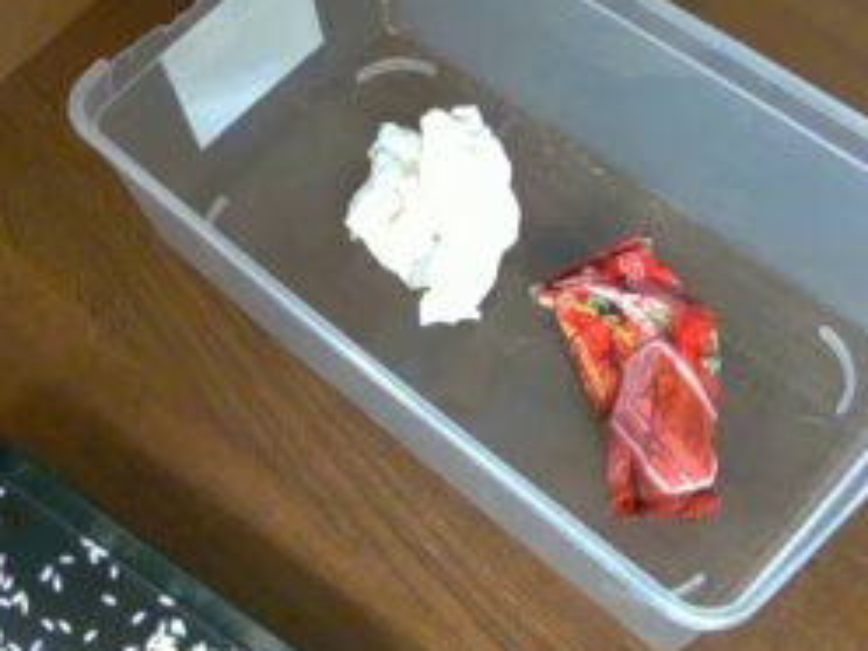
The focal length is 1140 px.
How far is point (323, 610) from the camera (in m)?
0.445
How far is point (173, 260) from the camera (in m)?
0.523
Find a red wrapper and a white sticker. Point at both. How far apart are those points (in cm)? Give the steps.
Red wrapper: pixel (638, 330), depth ≈ 44.9 cm
White sticker: pixel (260, 36), depth ≈ 50.3 cm
Difference in the image plane ≈ 20.3 cm
Depth difference = 50.3 - 44.9 = 5.4 cm
Straight-line distance = √(difference in the image plane² + depth difference²) = √(20.3² + 5.4²) = 21.0 cm
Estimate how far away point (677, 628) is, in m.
0.380
